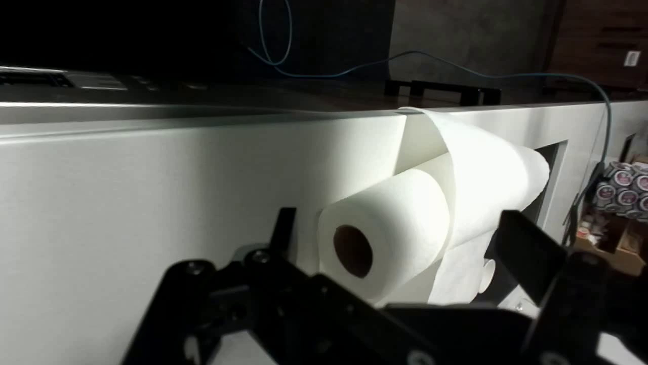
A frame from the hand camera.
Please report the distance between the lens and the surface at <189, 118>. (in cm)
23.5
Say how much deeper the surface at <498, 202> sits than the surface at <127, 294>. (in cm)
15.6
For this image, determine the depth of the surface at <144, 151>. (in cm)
21.1
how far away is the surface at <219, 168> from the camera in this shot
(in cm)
24.7
